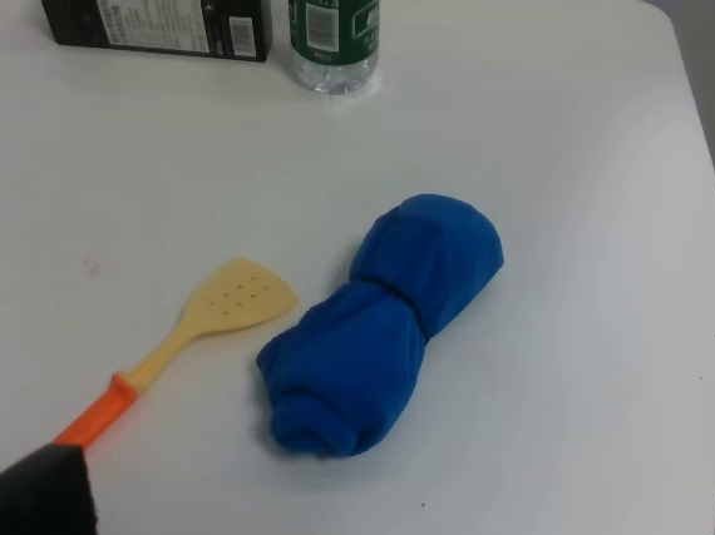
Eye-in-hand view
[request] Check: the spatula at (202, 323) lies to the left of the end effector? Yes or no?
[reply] Yes
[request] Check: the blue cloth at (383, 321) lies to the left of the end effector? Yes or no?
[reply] Yes
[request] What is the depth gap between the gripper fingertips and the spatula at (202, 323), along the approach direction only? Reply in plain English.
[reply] To be level with the spatula at (202, 323), the gripper must still advance 28.1 centimeters.
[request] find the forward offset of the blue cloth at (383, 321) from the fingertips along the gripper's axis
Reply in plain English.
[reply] The along-axis distance from the fingertips to the blue cloth at (383, 321) works out to 24.3 centimeters.
